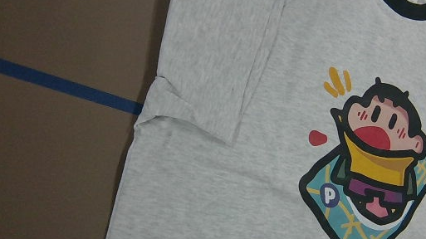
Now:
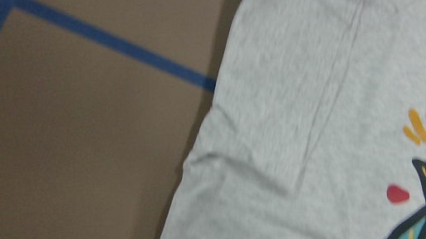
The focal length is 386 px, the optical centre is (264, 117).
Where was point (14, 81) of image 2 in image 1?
out of view
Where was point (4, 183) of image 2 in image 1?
out of view
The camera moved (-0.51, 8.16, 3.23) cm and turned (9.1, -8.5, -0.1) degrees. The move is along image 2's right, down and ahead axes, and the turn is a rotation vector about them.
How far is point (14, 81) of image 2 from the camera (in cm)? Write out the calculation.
Same point in image 1: out of view, so can't triangulate
Depth ≈ 24.4 cm
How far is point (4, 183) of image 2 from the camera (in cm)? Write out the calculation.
Same point in image 1: out of view, so can't triangulate
Depth ≈ 23.1 cm
